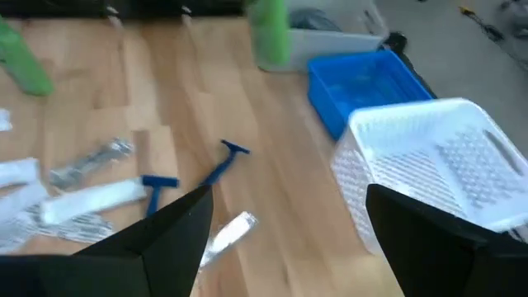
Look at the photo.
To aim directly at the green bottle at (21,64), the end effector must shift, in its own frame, up.
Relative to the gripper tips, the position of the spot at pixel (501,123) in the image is higher.
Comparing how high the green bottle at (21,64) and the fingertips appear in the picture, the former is higher.
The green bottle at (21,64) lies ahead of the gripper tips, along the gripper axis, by 200 mm.
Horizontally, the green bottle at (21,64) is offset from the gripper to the left.
